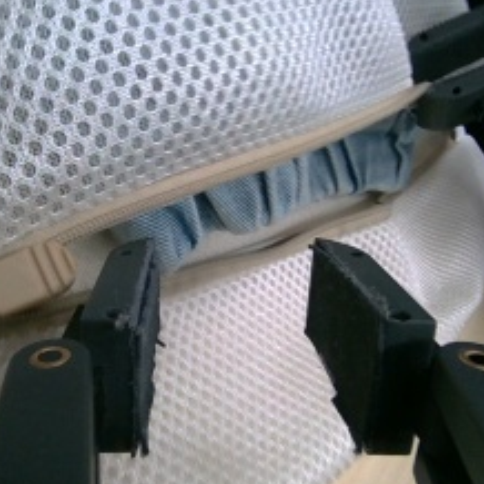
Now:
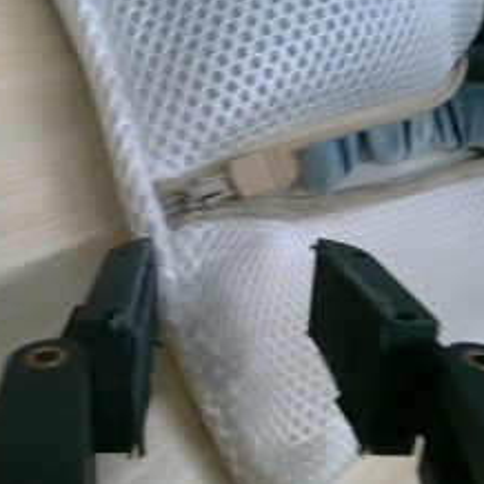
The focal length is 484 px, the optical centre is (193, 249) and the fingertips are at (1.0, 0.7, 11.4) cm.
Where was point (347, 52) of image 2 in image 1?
[170, 102]
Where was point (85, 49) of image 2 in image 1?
out of view
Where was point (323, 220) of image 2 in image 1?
[167, 304]
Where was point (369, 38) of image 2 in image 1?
[200, 84]
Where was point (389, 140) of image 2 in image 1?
[240, 203]
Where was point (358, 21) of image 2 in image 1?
[184, 65]
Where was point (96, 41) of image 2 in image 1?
out of view
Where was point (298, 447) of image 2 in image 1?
out of view
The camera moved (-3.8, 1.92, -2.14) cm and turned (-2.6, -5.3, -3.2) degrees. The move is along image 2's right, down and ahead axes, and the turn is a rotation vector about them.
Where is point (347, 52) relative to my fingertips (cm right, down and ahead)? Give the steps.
Same point in image 1: (170, 102)
Lens distortion: small
Corrected for the turn = (170, 102) rotated by (2.6, 5.3, 3.2) degrees = (224, 78)
Disparity in x = 224 - 347 = -123 px
Pixels from centre = 224 - 193 = 31 px
Depth = (focal length * move right - pixels from centre * move ahead) / disparity = (484 * (-3.8) - 31 * (-2.14)) / (-123) = (-1839.2 - (-66.34)) / (-123) = -1772.86 / (-123) = 14.4 cm
Right of the camera = (x - centre x) * depth / focal length = (347 - 193) * 14.4 / 484 = 4.6 cm
Down from the camera = (y - centre y) * depth / focal length = (52 - 249) * 14.4 / 484 = -5.9 cm
From the fingertips = (right, down, depth) - fingertips = (4.6, -5.9, 14.4) - (1.0, 0.7, 11.4) = (3.6, -6.6, 3.0) cm
Is that point where the fingertips would close? no
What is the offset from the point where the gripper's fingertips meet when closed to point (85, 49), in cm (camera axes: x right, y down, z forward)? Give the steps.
Same point in image 1: out of view, so can't triangulate
Depth ~ 12.7 cm
Right of the camera = (x - centre x) * depth / focal length = (85 - 193) * 12.7 / 484 = -2.8 cm
Down from the camera = (y - centre y) * depth / focal length = (49 - 249) * 12.7 / 484 = -5.2 cm
From the fingertips = (right, down, depth) - fingertips = (-2.8, -5.2, 12.7) - (1.0, 0.7, 11.4) = (-3.8, -5.9, 1.3) cm
Is that point where the fingertips would close? no
